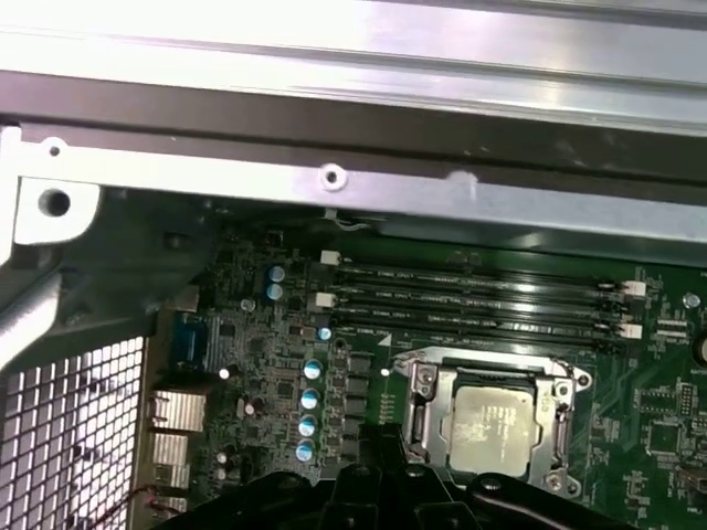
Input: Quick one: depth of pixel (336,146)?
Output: 76 mm
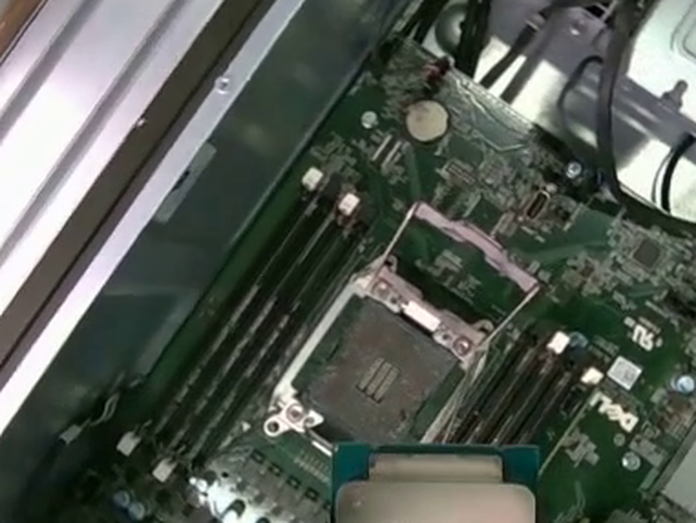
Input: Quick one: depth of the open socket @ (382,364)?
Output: 342 mm
